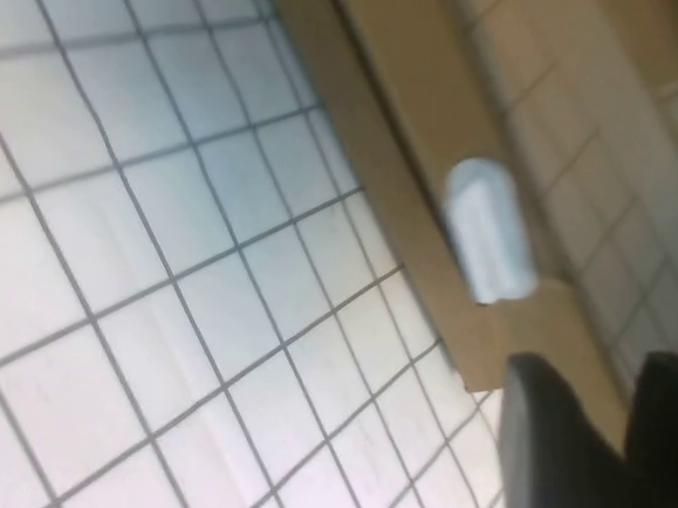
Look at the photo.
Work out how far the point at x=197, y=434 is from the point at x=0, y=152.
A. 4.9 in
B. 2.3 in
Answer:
A
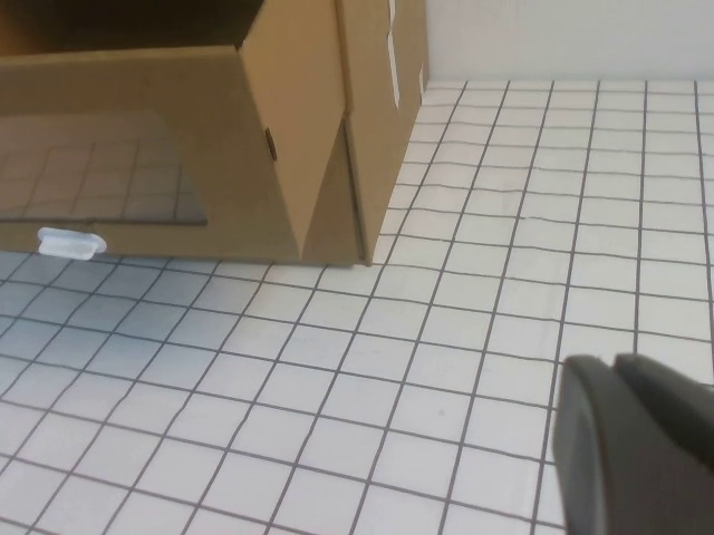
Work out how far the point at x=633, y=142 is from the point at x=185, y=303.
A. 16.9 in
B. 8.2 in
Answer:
A
